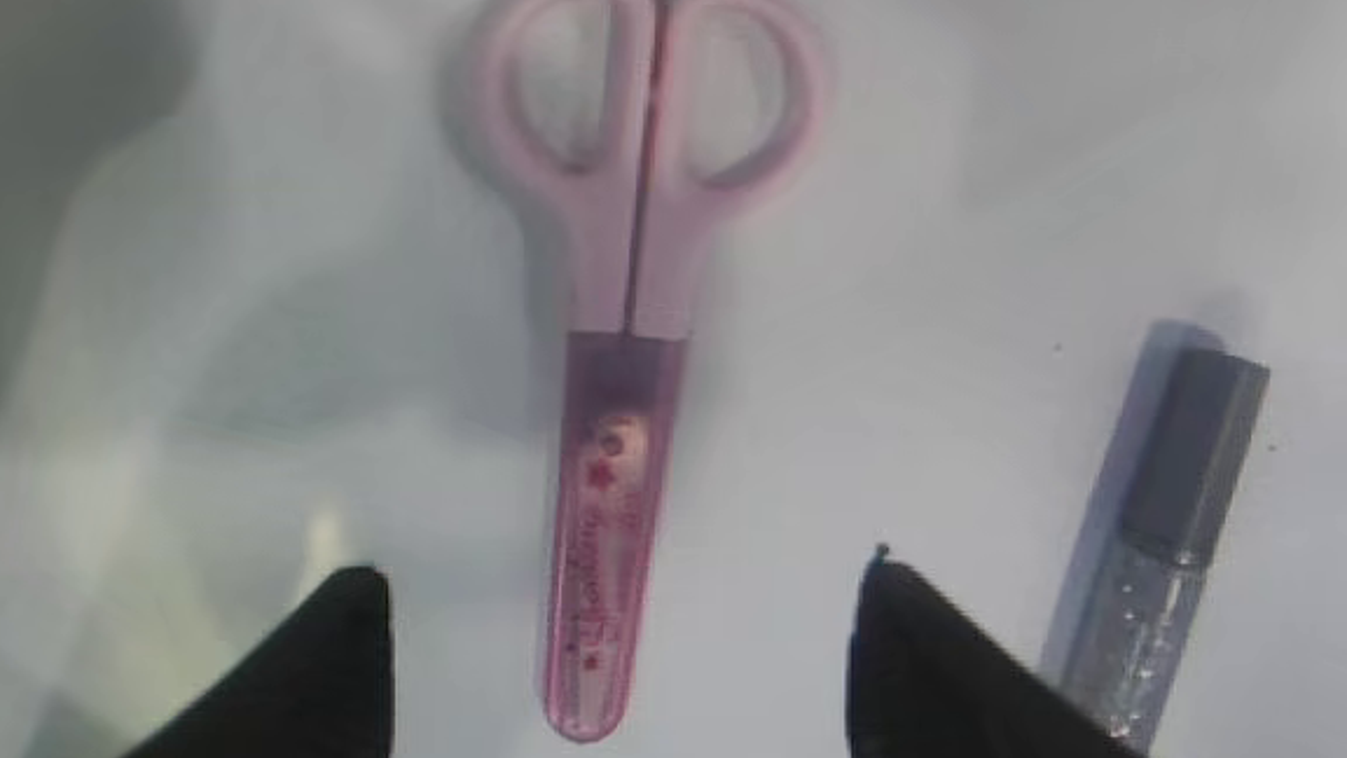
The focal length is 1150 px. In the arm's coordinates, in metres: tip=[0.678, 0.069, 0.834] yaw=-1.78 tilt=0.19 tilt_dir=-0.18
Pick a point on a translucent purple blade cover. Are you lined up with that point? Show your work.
Translucent purple blade cover: pixel (623, 452)
Spot straight below the gripper: (618, 468)
Error right in the image: about 0.000 m
Error up in the image: about 0.003 m
Image right, in the arm's axes = (cos(yaw), sin(yaw)) = (cos(-1.78), sin(-1.78)) = (-0.208, -0.978)
Image up, in the arm's axes = (-sin(yaw), cos(yaw)) = (0.978, -0.208)
Move = error right * image right + error up * image up = 0.000 * (-0.208, -0.978) + 0.003 * (0.978, -0.208) = (0.003, -0.001) m
Target = tip + move = (0.678, 0.069) + (0.003, -0.001) = (0.681, 0.068) m
Length of the move = sqrt(0.003^2 + (-0.001)^2) = 0.003 m
Lined up (within 0.02 m)? 0.003 < 0.02, so yes
